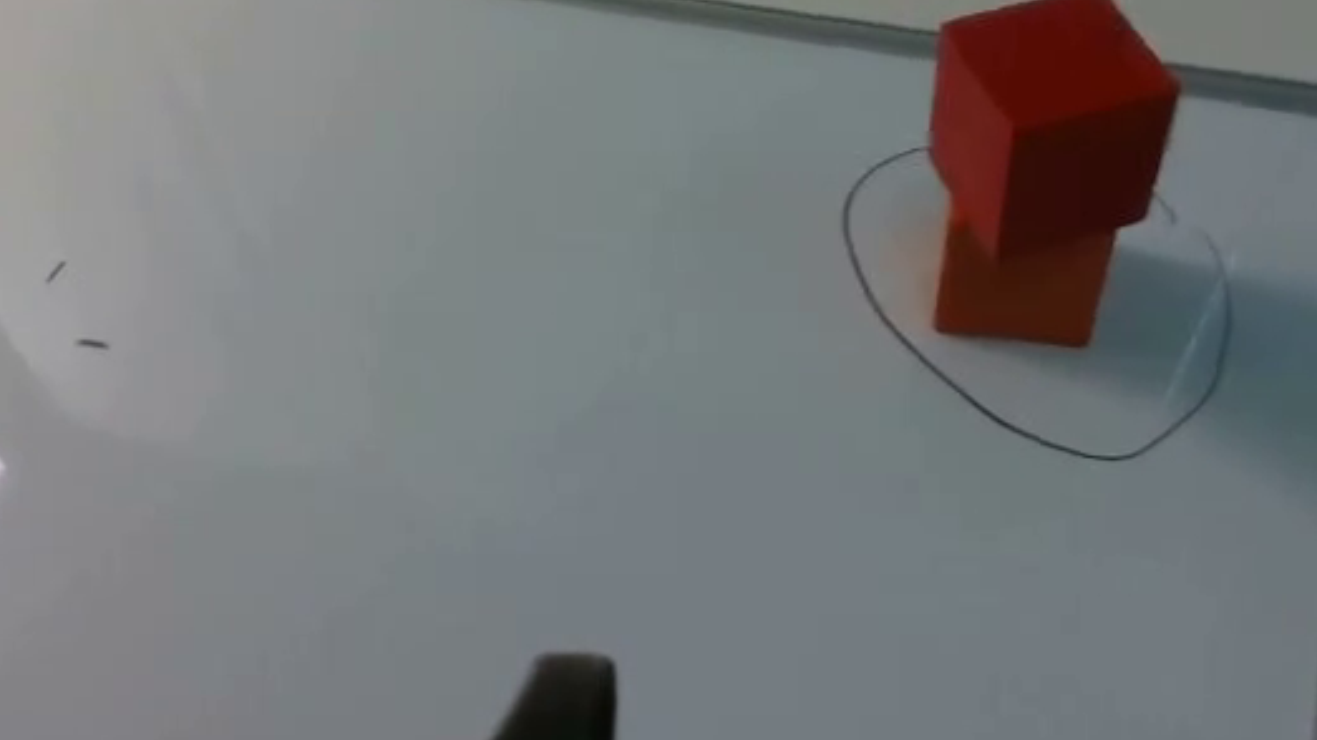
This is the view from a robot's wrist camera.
Compared with 10 centimeters, is the red cube @ (1056, 99) wider?
no
Toward the thin drawn circle @ (1006, 424), how far does the orange wooden cube @ (1038, 298) need to go in each camera direction: left/right, up/down, forward/back? [cm]
left: 1.0, down: 3.8, back: 0.2
In the displayed image, does the hand-drawn circle @ (1106, 401) lie down or up relative to the red cube @ (1056, 99)?
down
Say right or left: which way should the red cube @ (1056, 99) move to be centred horizontally in this photo?
left
